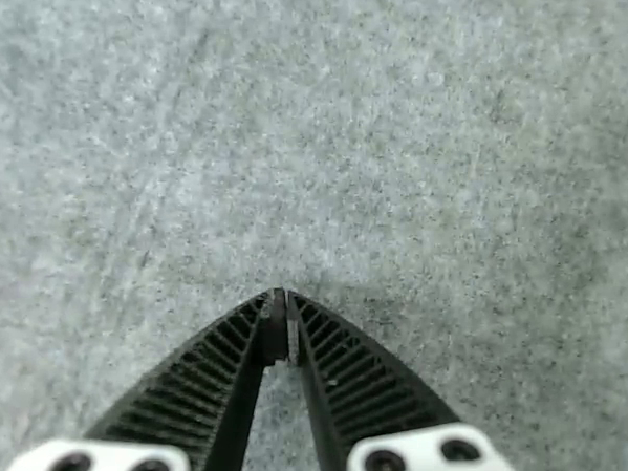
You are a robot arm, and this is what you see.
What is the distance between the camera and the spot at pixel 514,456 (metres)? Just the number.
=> 0.148
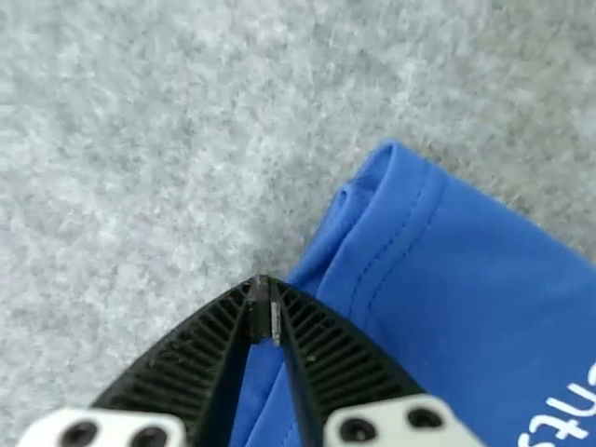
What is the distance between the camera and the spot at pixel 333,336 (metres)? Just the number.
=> 0.102
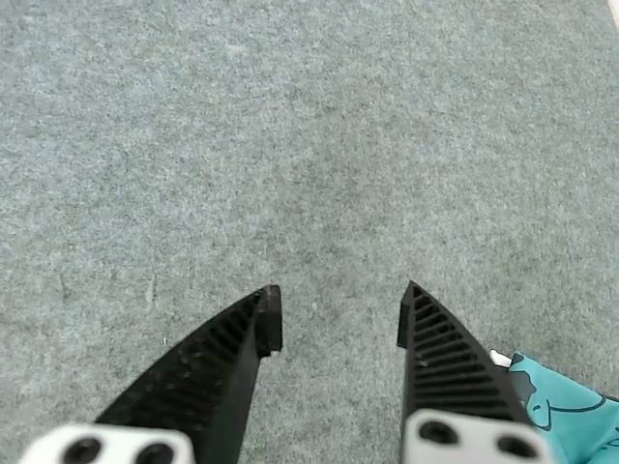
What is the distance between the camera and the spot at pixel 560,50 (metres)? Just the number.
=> 0.465
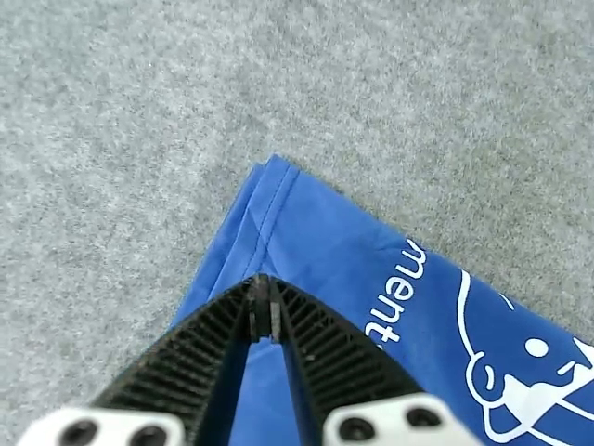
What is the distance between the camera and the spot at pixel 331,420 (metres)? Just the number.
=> 0.074
